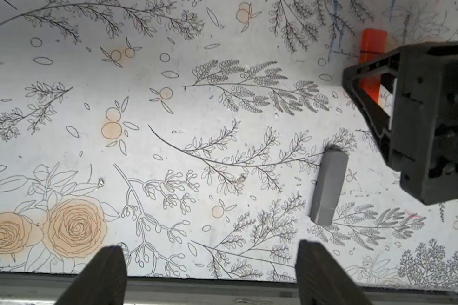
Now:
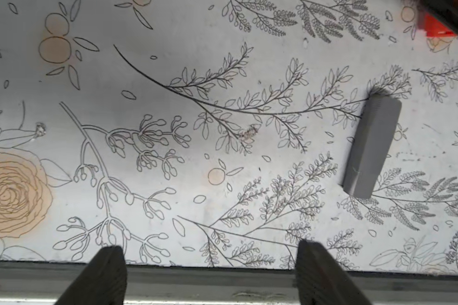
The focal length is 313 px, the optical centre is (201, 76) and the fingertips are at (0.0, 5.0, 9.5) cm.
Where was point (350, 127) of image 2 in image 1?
[312, 173]
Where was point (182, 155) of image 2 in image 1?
[193, 197]
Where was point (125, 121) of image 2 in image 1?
[155, 175]
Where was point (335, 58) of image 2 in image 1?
[298, 125]
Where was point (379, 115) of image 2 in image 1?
[331, 164]
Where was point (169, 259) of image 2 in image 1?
[186, 273]
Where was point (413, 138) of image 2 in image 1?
[361, 179]
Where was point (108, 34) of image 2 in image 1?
[144, 118]
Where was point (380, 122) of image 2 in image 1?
[332, 168]
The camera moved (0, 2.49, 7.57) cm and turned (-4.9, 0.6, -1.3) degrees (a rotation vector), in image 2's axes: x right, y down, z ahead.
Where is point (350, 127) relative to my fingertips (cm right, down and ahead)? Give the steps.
Match in image 1: (312, 173)
Lens distortion: small
Corrected for the turn = (312, 173) rotated by (4.9, -0.6, 1.3) degrees = (304, 146)
Shift in x = 304 - 350 = -46 px
Pixels from centre = 304 - 201 = 103 px
Depth = (focal length * move right - pixels from centre * move ahead) / shift = (313 * 0 - 103 * 7.57) / (-46) = (0 - 779.71) / (-46) = -779.71 / (-46) = 17.0 cm
Right of the camera: about 8.1 cm
Down from the camera: about 2.6 cm
Offset = (right, down, depth) - fingertips = (8.1, 2.6, 17.0) - (0.0, 5.0, 9.5) = (8.1, -2.4, 7.5) cm
Would closing now pinch that exact spot? no
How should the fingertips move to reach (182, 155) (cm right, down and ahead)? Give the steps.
Match in image 1: (193, 197)
Lens distortion: small, but non-square pixels can throw off triangulation
Depth: about 15.5 cm
Right of the camera: about -1.0 cm
Down from the camera: about 3.7 cm
Offset = (right, down, depth) - fingertips = (-1.0, 3.7, 15.5) - (0.0, 5.0, 9.5) = (-1.0, -1.3, 6.0) cm
Would closing now pinch that exact spot? no
